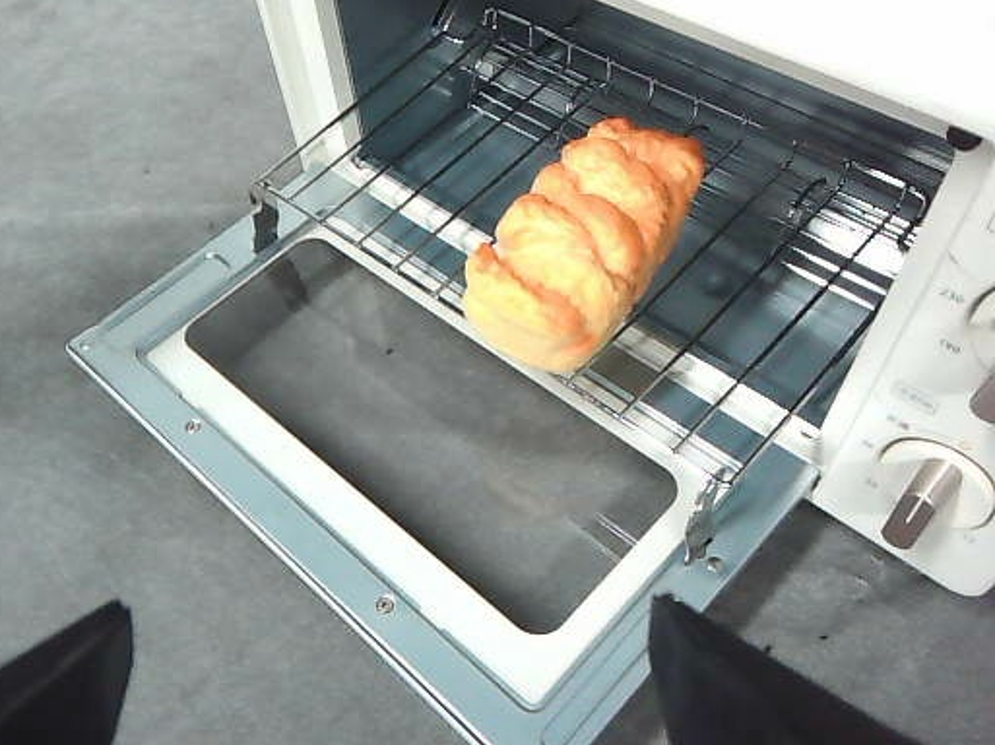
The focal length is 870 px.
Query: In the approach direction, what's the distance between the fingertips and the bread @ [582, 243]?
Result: About 20.2 cm.
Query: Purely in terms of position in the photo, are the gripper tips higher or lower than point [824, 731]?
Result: Higher.
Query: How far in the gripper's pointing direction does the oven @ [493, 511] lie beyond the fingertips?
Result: About 24.1 cm.
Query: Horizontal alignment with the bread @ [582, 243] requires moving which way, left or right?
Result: Right.
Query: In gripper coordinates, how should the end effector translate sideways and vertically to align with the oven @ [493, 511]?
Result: 4.6 cm right, 10.7 cm down.
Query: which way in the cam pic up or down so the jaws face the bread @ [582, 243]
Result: Up.
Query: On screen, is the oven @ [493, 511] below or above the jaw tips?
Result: Above.
